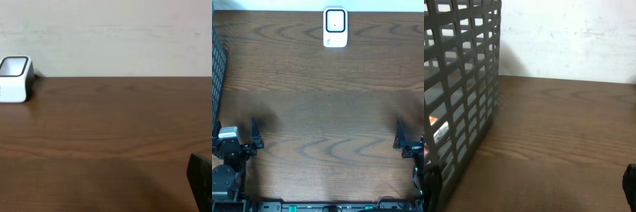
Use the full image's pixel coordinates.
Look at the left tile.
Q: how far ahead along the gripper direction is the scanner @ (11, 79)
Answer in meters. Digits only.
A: 0.362
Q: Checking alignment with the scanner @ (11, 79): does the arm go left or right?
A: left
